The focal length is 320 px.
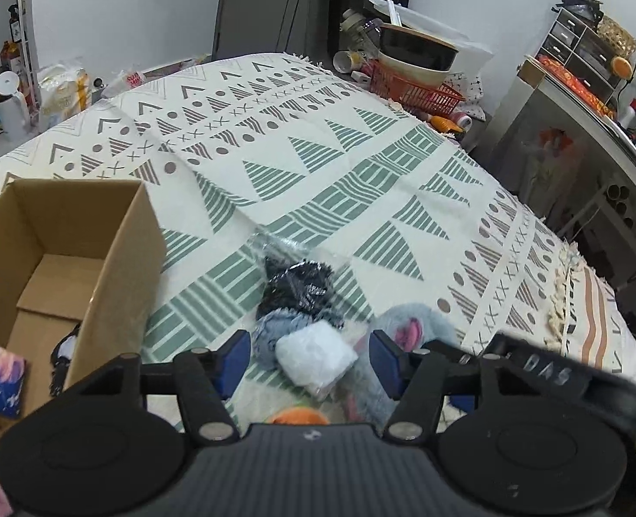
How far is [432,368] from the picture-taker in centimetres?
8.8

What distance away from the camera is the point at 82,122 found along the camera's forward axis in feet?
1.163

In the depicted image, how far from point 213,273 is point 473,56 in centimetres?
71.9

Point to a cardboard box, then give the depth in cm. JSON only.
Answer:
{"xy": [67, 248], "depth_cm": 23.8}

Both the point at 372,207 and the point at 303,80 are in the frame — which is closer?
the point at 372,207

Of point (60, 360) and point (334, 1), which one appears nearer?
point (60, 360)

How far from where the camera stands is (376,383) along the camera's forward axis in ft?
0.630

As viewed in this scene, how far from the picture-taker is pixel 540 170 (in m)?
0.665

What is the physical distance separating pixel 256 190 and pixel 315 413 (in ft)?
0.798

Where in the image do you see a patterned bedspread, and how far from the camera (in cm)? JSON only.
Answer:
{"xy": [315, 157], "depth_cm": 40.2}

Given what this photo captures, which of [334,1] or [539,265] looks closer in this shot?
[539,265]

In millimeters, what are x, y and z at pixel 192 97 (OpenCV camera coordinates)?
(-196, -255, 437)

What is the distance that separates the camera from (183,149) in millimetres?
368

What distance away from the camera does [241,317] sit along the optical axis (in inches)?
10.01

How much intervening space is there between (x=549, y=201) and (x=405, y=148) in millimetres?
516

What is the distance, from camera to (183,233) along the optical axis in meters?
0.295

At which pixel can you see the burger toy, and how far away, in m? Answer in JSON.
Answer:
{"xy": [299, 416], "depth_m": 0.191}

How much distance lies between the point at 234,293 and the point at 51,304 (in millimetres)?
173

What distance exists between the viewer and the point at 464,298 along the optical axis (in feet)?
1.056

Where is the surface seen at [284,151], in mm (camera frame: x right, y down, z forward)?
(-42, -138, 399)
